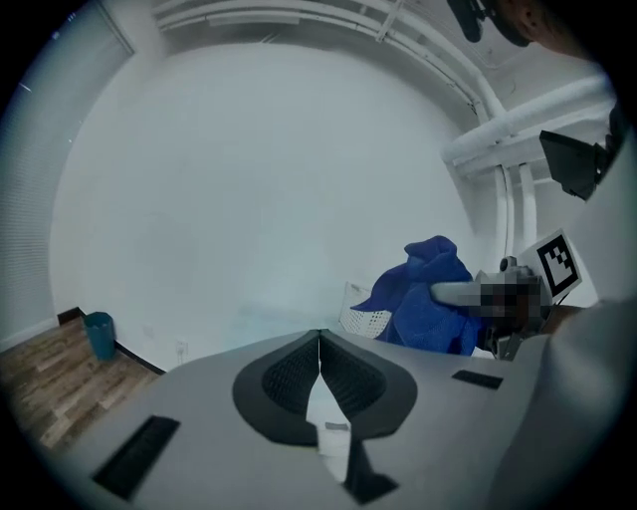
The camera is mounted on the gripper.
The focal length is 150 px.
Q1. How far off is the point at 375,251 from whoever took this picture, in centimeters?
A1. ~73.8 centimeters

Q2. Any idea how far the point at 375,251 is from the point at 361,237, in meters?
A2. ~0.107 meters

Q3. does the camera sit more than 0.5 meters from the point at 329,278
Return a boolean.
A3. true

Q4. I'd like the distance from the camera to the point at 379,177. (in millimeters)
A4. ~713 millimeters

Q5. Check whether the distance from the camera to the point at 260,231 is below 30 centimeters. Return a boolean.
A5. false

